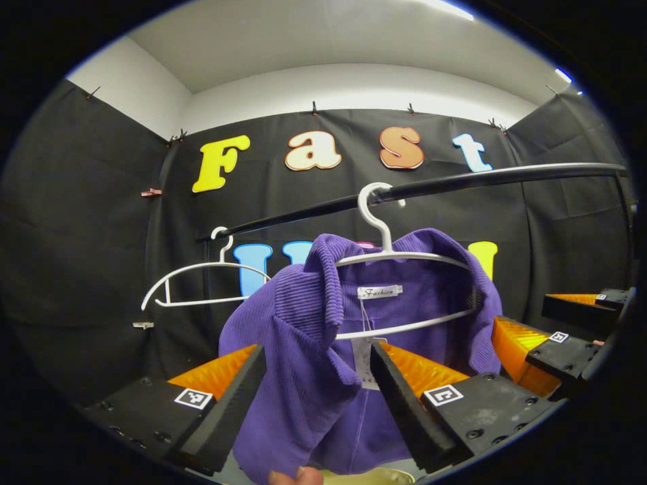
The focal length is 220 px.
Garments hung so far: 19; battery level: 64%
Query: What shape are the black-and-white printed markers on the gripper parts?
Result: The printed markers are square.
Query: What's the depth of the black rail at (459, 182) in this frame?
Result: 18.4 cm
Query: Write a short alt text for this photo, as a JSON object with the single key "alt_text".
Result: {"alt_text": "Wide-angle view of a purple garment hanging in front of a black backdrop with colourful letters, with robot grippers in the foreground."}
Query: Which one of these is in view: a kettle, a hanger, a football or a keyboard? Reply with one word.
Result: Hanger
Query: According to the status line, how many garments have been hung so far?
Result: 19 garments
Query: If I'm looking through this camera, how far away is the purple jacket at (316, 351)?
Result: 18.1 cm
